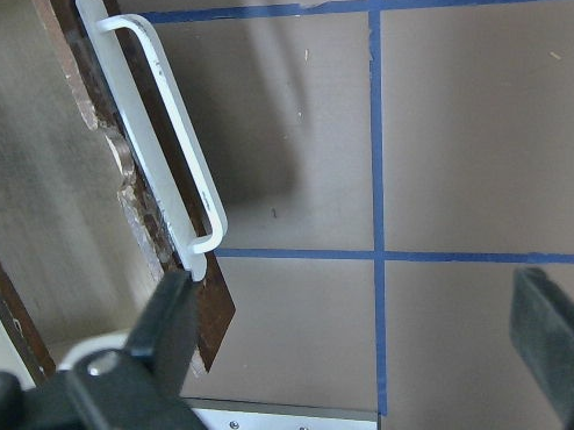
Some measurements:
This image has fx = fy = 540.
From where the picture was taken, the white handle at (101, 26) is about thirty-three centimetres away.
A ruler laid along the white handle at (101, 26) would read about sixteen centimetres.
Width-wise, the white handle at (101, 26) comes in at four centimetres.
